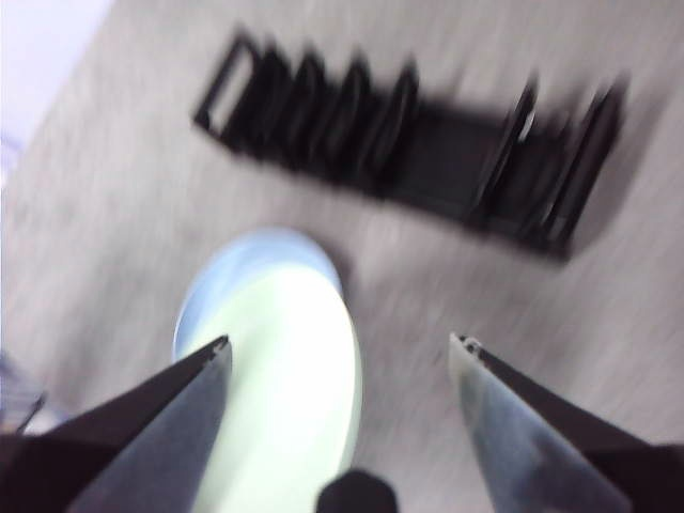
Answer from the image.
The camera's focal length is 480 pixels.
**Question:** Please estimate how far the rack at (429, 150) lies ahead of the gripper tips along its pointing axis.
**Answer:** 0.37 m.

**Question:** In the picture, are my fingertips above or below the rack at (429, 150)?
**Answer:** Below.

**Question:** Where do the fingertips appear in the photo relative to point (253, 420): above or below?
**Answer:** Above.

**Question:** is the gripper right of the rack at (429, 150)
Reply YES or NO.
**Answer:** NO.

